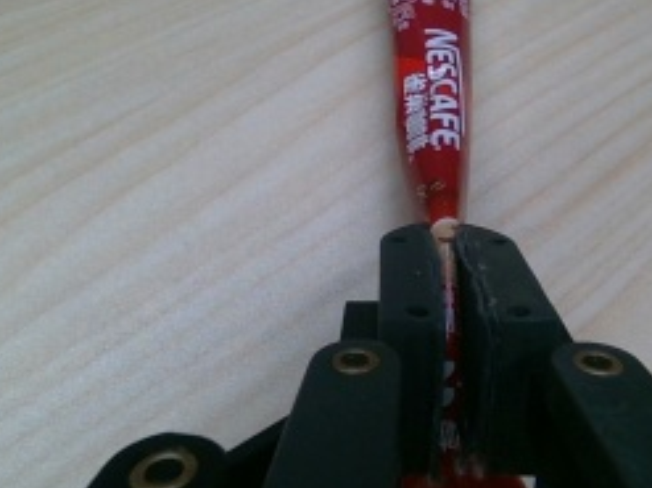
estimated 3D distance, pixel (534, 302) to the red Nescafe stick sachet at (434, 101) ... 5.6cm.
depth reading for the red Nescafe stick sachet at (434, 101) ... 12.0cm.
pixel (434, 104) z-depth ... 11.9cm.
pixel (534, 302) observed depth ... 7.9cm.
